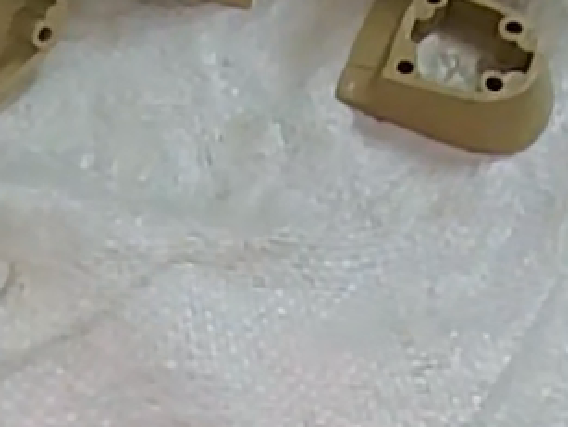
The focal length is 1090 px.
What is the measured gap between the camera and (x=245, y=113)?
0.308 m

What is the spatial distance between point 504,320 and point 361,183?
53 millimetres

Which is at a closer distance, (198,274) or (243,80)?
(198,274)

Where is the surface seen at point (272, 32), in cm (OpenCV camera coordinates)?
(-0.3, -5.3, 32.0)

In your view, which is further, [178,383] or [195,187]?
[195,187]

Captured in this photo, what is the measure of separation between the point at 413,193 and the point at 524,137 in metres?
0.036

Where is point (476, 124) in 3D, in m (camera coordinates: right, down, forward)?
(0.051, -0.024, 0.298)

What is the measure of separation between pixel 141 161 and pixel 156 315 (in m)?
0.052

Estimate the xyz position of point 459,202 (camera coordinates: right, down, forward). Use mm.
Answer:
(47, -3, 300)

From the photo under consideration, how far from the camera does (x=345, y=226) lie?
0.290m

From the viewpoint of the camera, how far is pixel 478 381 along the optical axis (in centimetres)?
26.3

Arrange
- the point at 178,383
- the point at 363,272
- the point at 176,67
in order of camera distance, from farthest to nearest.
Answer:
1. the point at 176,67
2. the point at 363,272
3. the point at 178,383

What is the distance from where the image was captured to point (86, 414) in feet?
0.838

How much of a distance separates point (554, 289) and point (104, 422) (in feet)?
0.387

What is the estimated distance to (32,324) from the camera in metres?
0.265

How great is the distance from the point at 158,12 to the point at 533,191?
11.9cm

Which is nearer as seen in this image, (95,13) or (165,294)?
(165,294)

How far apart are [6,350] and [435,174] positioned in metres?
0.124

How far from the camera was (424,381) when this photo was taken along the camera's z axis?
26.1 centimetres

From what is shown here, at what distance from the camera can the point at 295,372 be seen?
0.859 ft

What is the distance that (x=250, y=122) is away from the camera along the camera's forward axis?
12.06 inches

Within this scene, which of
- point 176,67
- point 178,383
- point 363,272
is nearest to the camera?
point 178,383

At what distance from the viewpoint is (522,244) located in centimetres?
29.3
